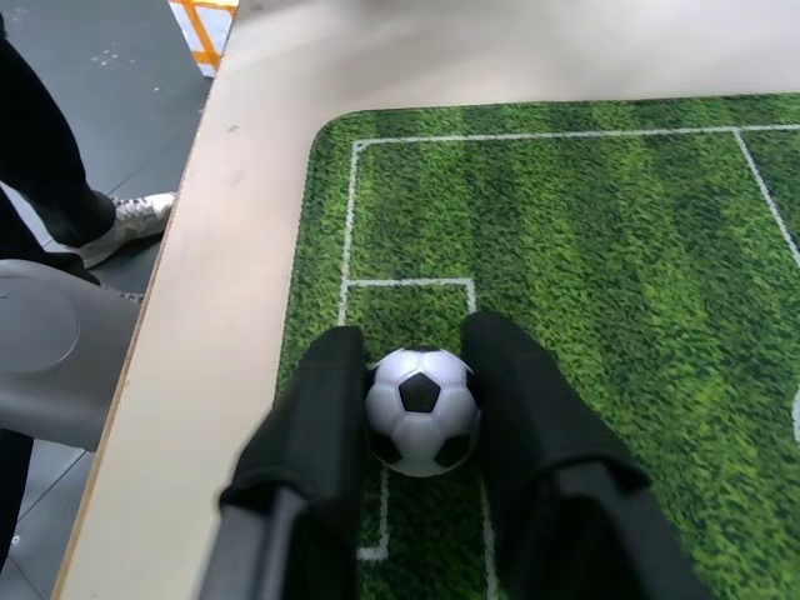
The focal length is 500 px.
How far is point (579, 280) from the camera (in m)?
0.11
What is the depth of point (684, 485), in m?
0.09
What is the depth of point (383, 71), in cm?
16.5
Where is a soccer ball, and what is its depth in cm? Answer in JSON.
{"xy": [423, 409], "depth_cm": 7.7}
